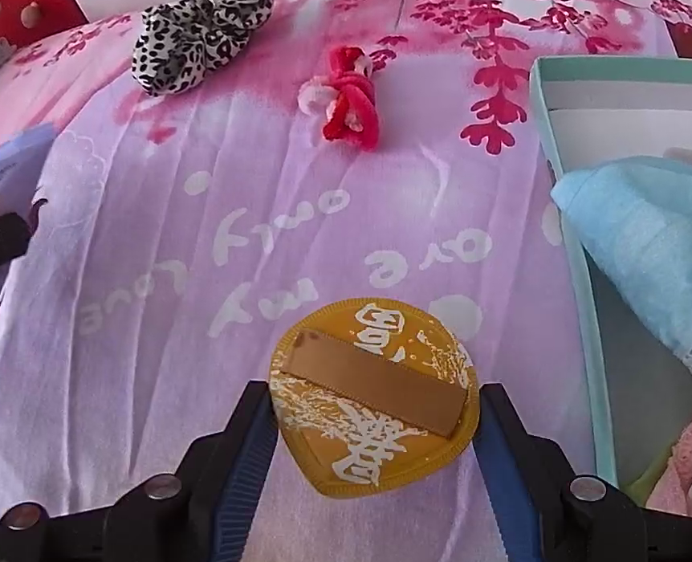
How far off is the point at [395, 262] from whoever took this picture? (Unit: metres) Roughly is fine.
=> 0.19 m
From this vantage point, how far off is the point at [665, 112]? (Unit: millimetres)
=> 194 mm
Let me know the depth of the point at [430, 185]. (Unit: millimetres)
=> 200 mm
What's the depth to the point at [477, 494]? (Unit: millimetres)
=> 140 mm
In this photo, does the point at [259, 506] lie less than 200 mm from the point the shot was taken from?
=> yes
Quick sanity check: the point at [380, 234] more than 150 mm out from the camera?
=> yes
